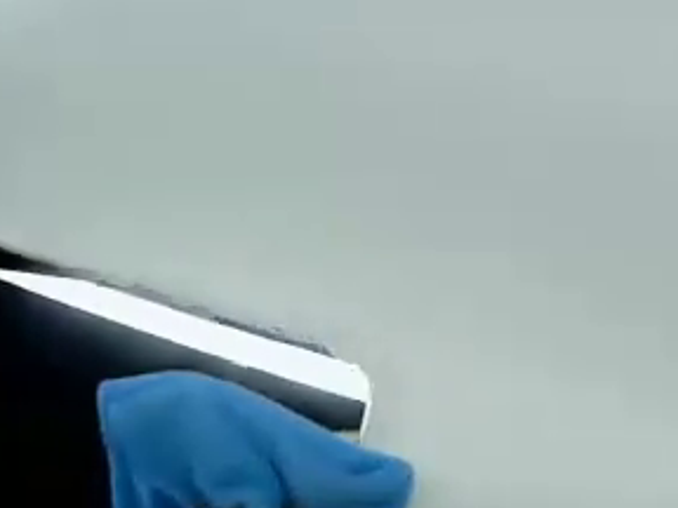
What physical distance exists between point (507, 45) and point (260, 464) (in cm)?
18.7

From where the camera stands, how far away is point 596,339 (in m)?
0.143

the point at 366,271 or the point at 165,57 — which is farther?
the point at 165,57

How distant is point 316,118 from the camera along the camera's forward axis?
17.8 centimetres

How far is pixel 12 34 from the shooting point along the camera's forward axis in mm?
222

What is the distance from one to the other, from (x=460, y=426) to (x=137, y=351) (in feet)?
0.324

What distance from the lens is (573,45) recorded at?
7.66 inches

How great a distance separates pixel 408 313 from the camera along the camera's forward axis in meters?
0.148

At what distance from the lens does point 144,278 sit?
0.154 metres

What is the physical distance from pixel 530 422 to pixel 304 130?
12.3 cm

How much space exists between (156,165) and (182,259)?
4.2cm

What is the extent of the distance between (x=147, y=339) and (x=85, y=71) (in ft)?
0.458

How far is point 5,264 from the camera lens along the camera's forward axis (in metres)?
0.155

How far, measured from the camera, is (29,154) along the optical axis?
0.181 meters

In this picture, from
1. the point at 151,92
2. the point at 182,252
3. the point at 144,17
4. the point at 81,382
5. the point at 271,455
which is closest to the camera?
the point at 271,455

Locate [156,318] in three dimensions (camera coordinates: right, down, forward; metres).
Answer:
(-0.056, 0.020, 0.144)

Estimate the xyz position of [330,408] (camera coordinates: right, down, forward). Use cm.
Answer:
(-0.1, 4.2, 13.2)

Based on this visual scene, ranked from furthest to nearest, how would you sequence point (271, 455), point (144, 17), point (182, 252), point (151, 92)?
1. point (144, 17)
2. point (151, 92)
3. point (182, 252)
4. point (271, 455)

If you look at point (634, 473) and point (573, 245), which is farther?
point (573, 245)

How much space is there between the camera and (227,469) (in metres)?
0.103

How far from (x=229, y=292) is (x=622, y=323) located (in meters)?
0.129

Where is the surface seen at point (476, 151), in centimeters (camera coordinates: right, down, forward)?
(5.0, -3.6, 17.1)
